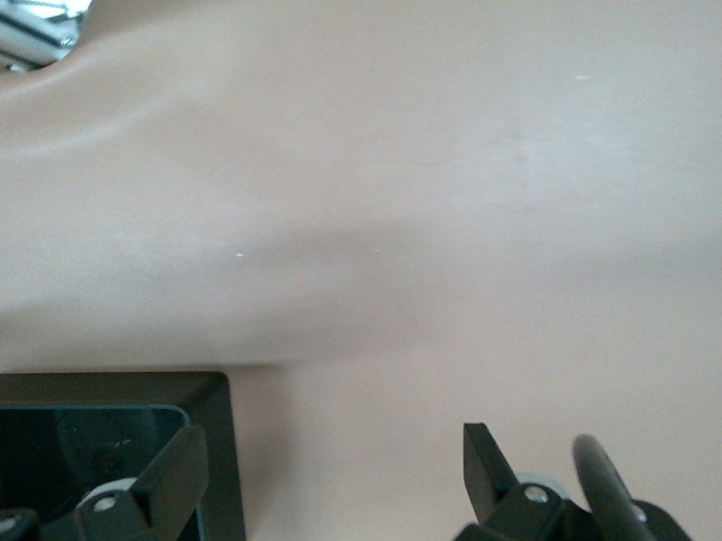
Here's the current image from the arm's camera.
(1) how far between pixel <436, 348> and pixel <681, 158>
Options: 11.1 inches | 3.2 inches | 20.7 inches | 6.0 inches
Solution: 11.1 inches
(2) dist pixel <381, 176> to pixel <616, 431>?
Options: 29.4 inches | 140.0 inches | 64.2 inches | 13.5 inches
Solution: 13.5 inches
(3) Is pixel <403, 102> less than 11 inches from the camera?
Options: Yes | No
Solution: No
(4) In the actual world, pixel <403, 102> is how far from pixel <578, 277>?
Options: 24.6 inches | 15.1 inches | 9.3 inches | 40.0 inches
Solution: 9.3 inches
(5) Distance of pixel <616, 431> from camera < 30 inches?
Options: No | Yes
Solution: Yes
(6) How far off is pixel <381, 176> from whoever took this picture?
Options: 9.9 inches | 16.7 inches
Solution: 16.7 inches
